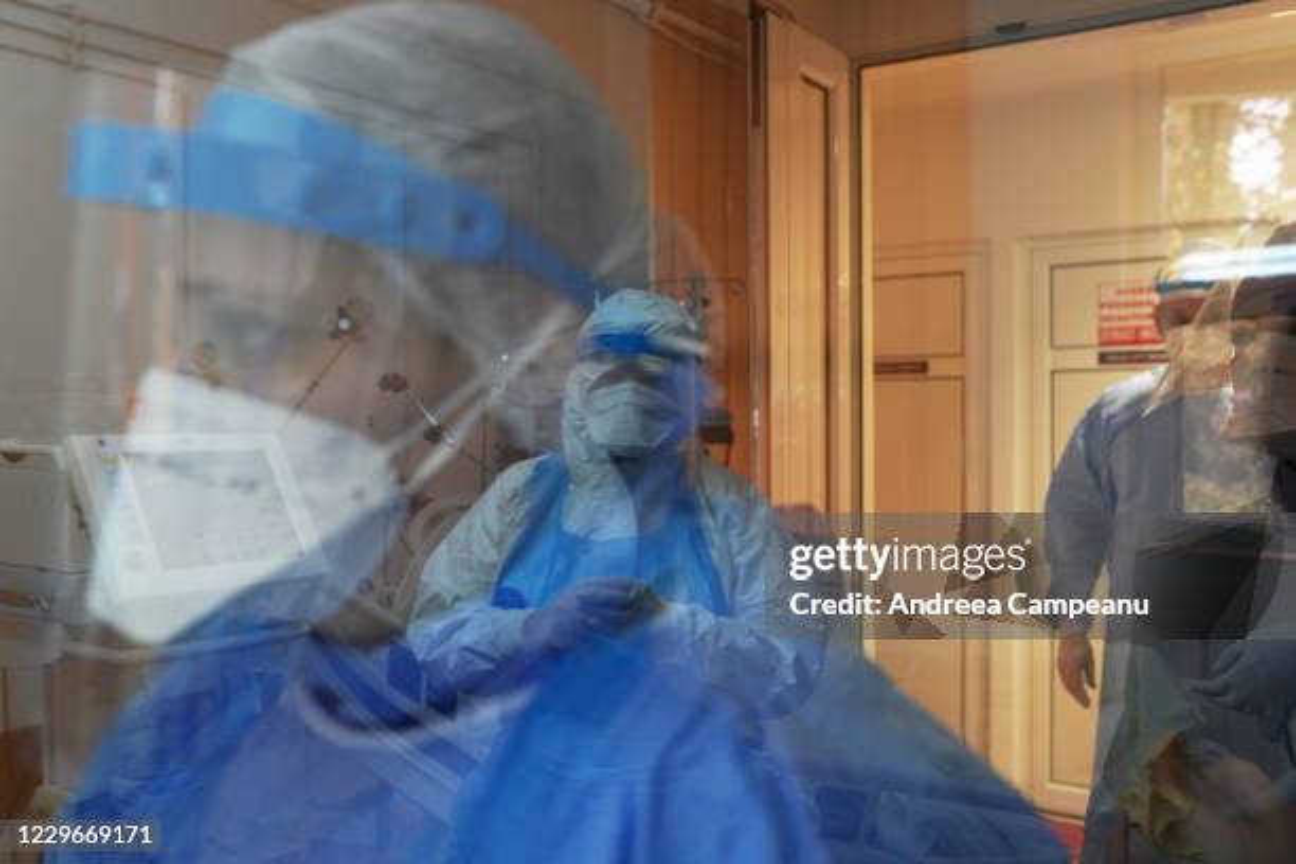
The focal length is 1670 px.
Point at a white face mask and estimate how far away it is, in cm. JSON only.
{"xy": [236, 511], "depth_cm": 66.9}
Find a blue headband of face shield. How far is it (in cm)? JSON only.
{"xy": [310, 187], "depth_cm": 69.5}
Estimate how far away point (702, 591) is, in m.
0.63
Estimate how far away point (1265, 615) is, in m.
0.61
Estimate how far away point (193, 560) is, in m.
0.65
